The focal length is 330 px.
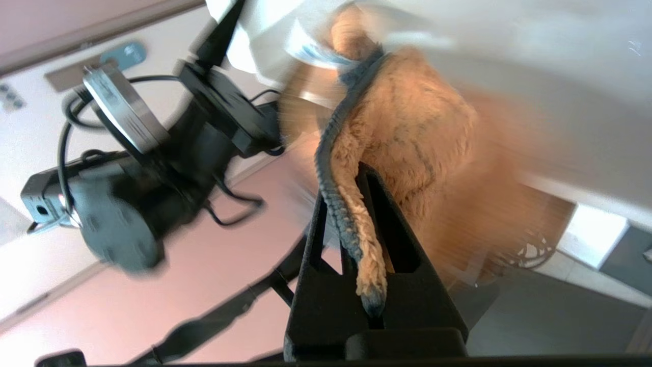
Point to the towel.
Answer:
(417, 132)

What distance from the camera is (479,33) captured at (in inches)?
13.27

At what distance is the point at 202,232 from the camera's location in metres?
1.402

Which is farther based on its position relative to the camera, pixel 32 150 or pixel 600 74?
pixel 32 150

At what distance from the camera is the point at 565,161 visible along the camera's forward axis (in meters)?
0.265

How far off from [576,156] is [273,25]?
438mm

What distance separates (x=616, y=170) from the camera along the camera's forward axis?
9.70 inches

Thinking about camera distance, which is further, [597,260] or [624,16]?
[597,260]

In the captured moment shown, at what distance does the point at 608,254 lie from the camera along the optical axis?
400 mm

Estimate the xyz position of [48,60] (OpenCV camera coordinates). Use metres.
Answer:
(-0.981, -0.437, 1.142)

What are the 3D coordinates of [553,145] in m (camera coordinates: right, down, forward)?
(0.193, -0.034, 0.276)

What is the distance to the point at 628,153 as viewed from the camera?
0.821 ft

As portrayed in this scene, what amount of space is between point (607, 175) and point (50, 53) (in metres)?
1.548

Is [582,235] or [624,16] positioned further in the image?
[582,235]

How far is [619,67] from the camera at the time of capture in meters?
0.256

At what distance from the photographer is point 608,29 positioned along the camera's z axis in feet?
0.821

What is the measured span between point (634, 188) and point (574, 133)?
62mm

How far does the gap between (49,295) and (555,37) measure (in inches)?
80.63
